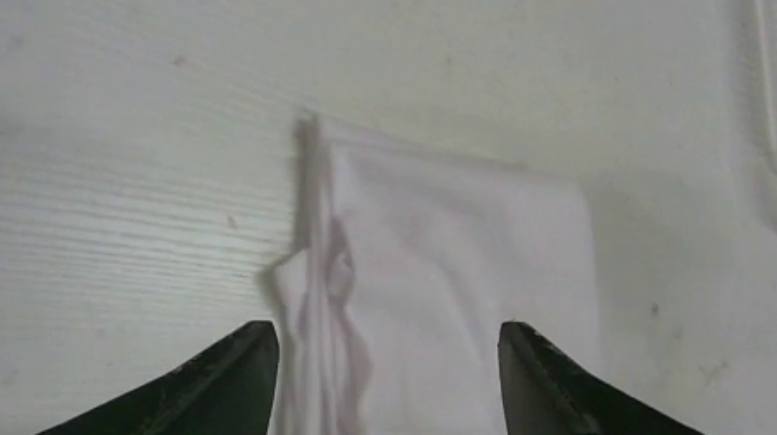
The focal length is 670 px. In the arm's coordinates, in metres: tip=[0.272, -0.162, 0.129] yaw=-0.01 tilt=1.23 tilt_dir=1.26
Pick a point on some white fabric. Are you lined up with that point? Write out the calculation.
White fabric: at (431, 249)
Going straight down, the gripper lands at: (176, 370)
Gap right in the picture ≈ 0.118 m
Gap up in the picture ≈ 0.063 m
Picture right, in the arm's axes = (cos(yaw), sin(yaw)) = (cos(-0.01), sin(-0.01)) = (1.000, -0.010)
Picture up, in the arm's axes = (-sin(yaw), cos(yaw)) = (0.010, 1.000)
Move = gap right · picture right + gap up · picture up = 0.118 · (1.000, -0.010) + 0.063 · (0.010, 1.000) = (0.119, 0.062) m
New position = tip + move = (0.272, -0.162) + (0.119, 0.062) = (0.391, -0.100) m
Distance to move = √(0.119² + 0.062²) = 0.134 m
Lined up (within 0.02 m)? 0.134 ≥ 0.02, so no
